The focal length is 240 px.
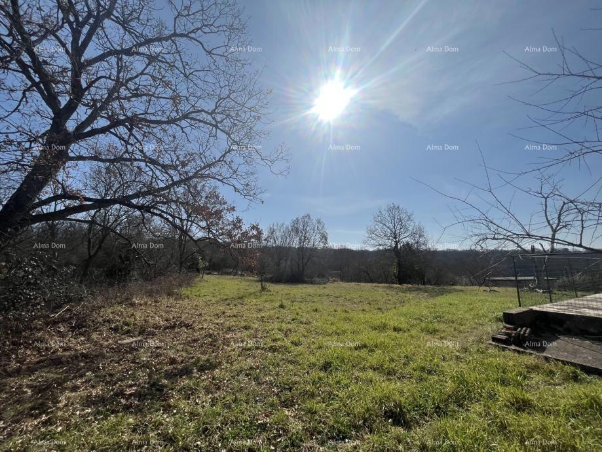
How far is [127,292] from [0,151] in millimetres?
8822

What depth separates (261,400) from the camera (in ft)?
11.5

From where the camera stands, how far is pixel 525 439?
235 centimetres

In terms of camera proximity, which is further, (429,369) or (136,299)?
(136,299)

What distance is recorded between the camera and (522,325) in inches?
215

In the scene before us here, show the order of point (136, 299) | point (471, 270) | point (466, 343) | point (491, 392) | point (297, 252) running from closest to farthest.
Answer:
1. point (471, 270)
2. point (491, 392)
3. point (466, 343)
4. point (136, 299)
5. point (297, 252)

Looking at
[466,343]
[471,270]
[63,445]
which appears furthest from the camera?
[466,343]

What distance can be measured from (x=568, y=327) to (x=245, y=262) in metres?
7.93

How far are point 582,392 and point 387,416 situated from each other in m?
2.34

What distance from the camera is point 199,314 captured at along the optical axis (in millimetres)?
8812

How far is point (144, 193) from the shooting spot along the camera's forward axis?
22.0ft

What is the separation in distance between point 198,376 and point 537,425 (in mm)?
4671

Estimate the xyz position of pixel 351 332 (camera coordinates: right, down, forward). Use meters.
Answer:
(1.41, 2.97, 6.61)

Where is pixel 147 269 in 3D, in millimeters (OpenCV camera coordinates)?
(-10832, 3065, 16688)

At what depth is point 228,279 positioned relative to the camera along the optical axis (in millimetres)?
28797

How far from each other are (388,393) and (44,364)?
6.36m

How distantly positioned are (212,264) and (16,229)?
38670 millimetres

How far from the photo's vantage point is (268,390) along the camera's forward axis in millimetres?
3770

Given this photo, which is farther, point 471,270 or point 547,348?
point 547,348

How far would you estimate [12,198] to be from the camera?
218 inches

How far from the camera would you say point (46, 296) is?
6988 millimetres

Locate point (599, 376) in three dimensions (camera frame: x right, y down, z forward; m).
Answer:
(4.32, 2.19, 3.44)

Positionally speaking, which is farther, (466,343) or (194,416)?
(466,343)
